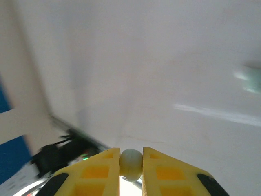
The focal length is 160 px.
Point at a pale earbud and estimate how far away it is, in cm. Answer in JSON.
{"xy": [130, 164], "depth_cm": 8.2}
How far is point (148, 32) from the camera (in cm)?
21.4
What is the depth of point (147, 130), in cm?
28.4
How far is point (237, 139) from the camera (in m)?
0.18
